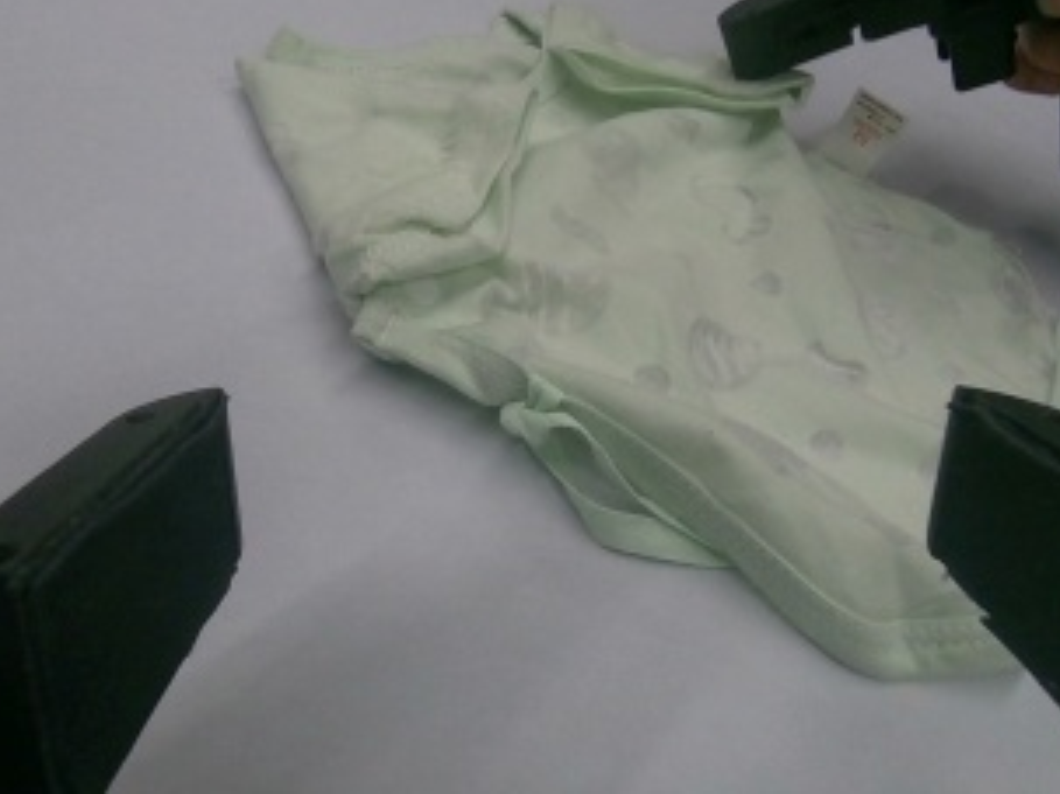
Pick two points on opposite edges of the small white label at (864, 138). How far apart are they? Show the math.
Real span ≈ 2.0 cm
Opposite edges: (841, 116), (881, 155)
Span in pixels = √((881 - 841)² + (155 - 116)²) = 56 px
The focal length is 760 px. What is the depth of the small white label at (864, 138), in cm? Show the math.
Depth = focal length × real span / span in pixels = 760 × 2.0 / 56 = 27.1 cm
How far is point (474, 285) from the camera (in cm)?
17.1
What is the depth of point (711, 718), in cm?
13.0
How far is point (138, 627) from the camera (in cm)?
7.0
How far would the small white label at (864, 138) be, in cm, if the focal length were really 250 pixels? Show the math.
Depth = focal length × real span / span in pixels = 250 × 2.0 / 56 = 8.9 cm
